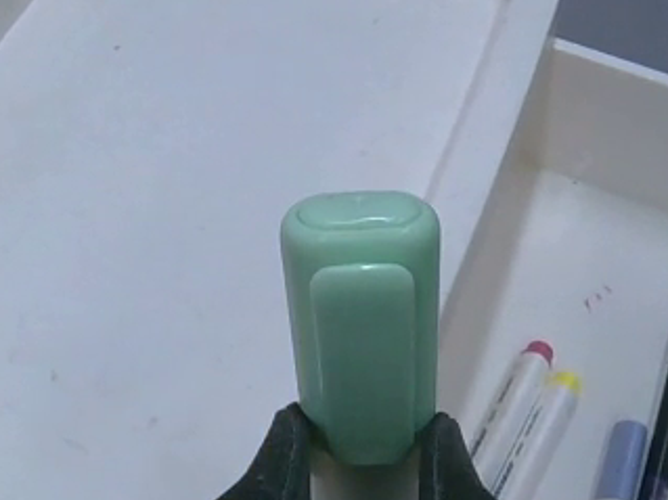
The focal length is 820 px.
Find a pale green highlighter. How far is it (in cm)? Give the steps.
Position in the image: (357, 250)
Opposite edges: (292, 329), (436, 329)
Size in the image = 436 - 292 = 144 px
Real size ≈ 2.1 cm
Distance from the camera = focal length × real size / size in the image = 820 × 2.1 / 144 = 12.0 cm
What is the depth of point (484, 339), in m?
0.311
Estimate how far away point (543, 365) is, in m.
0.297
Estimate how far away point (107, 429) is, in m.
0.217
